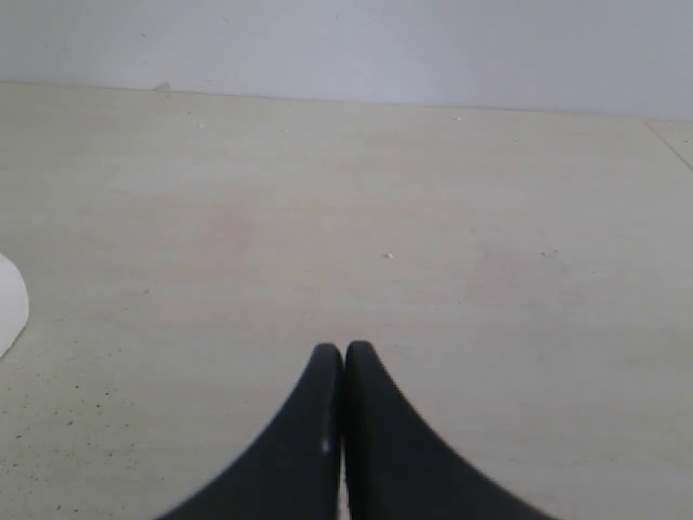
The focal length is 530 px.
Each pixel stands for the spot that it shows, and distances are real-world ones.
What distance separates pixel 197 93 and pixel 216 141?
0.134 metres

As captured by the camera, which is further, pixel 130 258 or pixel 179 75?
pixel 179 75

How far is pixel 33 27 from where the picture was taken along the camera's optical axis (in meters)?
0.625

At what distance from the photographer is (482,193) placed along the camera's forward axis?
517mm

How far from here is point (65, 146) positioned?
1.804ft

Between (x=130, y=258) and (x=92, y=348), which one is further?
(x=130, y=258)

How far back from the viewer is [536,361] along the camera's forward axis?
349 mm

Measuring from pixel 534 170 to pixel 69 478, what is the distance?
481 millimetres

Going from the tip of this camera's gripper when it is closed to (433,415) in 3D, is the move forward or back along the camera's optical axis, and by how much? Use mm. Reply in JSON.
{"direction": "forward", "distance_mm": 192}

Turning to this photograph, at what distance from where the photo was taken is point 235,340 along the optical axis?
13.81 inches

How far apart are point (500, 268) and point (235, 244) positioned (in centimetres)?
21.4

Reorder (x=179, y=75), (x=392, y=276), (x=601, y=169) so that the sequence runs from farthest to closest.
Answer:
(x=179, y=75) > (x=601, y=169) > (x=392, y=276)

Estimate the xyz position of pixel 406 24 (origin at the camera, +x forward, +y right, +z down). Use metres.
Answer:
(0.609, 0.070, -0.242)

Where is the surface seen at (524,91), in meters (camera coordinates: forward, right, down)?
(0.659, 0.220, -0.179)

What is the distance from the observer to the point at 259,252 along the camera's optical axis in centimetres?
42.6

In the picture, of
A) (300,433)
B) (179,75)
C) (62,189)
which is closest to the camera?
(300,433)

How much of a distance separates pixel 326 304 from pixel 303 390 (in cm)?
29.0

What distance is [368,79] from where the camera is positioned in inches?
25.73

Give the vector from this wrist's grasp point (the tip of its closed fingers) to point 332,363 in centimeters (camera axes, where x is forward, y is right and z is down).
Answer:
(-1.6, -0.2, -0.7)

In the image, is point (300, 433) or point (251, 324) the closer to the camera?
point (300, 433)

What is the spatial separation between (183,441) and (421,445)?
0.822 feet

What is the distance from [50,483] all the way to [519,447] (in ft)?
0.807

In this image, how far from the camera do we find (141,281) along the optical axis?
1.287 feet

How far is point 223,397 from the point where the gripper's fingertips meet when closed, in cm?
21.7

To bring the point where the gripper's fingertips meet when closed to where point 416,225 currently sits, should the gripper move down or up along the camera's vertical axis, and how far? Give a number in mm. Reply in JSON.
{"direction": "up", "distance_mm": 42}

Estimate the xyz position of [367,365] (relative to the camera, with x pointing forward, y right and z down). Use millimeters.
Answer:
(104, 4, 25)

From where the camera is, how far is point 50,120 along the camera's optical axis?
596 mm
